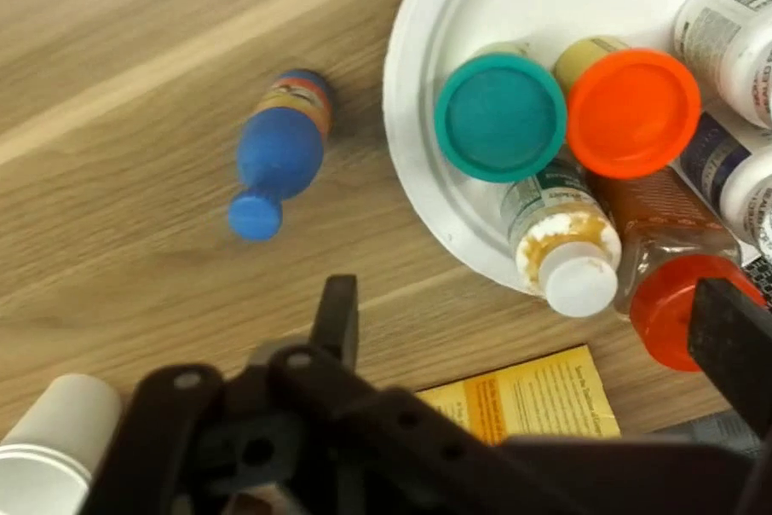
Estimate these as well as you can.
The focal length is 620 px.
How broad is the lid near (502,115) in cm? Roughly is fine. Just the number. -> 5
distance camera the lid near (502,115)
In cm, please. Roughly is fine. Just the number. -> 24
